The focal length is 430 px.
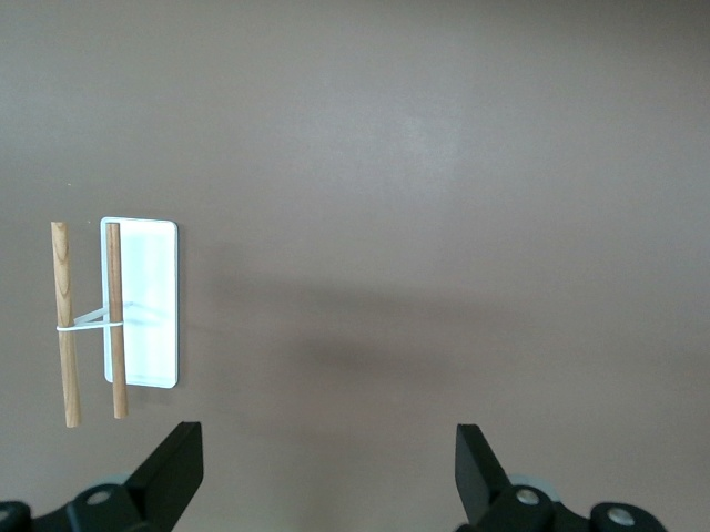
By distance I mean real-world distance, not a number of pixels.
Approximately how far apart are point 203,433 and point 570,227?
58.9 cm

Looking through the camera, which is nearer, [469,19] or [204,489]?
[469,19]

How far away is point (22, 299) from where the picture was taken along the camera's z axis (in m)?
0.620

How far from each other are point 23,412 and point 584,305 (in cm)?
82.9

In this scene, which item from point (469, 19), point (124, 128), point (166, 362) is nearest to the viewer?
point (469, 19)

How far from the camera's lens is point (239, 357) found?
2.000 feet

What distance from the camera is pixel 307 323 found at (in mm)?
594

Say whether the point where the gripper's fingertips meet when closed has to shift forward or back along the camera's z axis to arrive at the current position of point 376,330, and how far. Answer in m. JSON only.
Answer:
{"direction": "forward", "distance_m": 0.424}

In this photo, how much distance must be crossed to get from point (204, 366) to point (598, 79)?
2.100 ft

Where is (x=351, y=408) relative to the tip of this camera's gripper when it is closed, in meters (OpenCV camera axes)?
(0.000, 0.133, 0.444)

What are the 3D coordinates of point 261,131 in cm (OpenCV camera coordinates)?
(-12.7, -18.2, 55.8)

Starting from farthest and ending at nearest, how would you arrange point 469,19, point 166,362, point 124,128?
point 166,362
point 124,128
point 469,19

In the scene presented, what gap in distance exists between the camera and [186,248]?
0.591 metres

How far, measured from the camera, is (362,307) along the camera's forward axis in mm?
585

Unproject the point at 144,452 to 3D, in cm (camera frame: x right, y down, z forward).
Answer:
(-32.4, 27.6, 64.6)

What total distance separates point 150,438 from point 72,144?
0.435m

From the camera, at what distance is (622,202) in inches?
21.19

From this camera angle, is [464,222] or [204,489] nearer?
[464,222]

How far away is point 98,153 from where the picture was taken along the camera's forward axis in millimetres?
579

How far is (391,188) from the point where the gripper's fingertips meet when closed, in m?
0.431

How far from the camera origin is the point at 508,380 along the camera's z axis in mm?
585

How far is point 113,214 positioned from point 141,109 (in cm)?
14.8

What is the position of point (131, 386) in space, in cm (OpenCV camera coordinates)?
(-33.5, 17.1, 63.0)

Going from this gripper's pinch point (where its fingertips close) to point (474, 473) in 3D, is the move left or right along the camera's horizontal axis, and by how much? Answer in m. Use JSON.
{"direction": "right", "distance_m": 0.044}

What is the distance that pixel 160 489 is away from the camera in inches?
4.65

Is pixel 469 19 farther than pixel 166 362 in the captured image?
No

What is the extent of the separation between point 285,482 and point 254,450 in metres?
0.067
